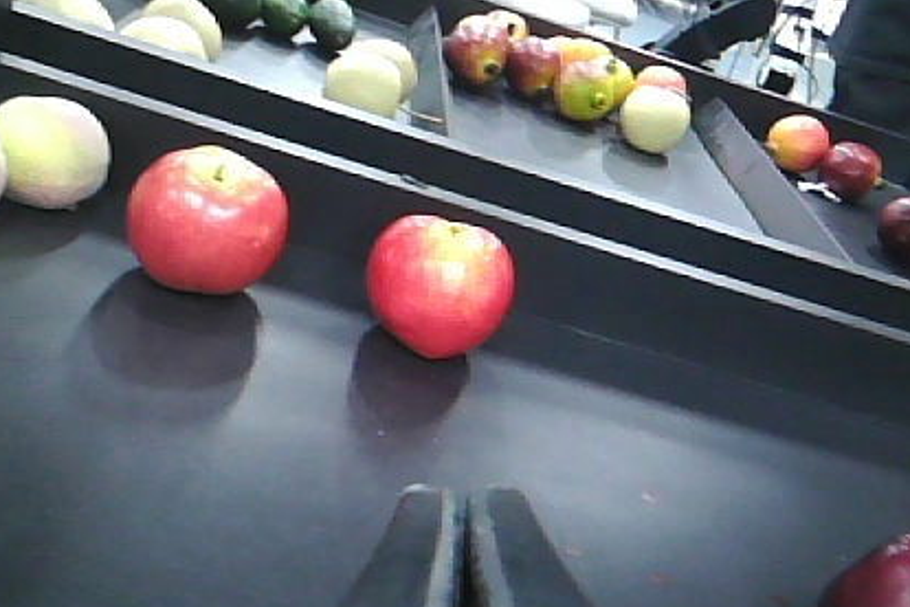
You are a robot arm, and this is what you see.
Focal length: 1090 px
[request] In m, what is the displacement from the camera's optical center to the red apple? Use the axes x right, y down, z forward.
[reply] (-0.154, -0.052, 0.663)
